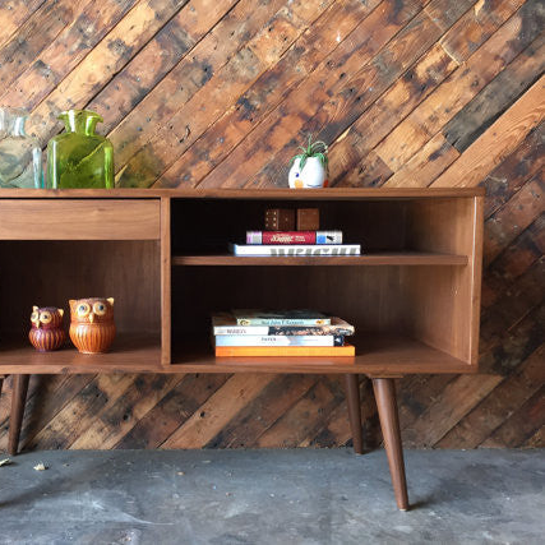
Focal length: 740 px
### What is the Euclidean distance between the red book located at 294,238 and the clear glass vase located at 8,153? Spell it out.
two feet

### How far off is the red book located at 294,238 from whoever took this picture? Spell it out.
six feet

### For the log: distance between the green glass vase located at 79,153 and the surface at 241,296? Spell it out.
two feet

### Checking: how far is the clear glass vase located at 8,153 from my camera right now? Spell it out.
six feet

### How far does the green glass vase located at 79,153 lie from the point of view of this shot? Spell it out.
six feet

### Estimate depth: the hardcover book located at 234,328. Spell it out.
six feet

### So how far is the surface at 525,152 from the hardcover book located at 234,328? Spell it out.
three feet

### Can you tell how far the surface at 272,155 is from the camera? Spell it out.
six feet

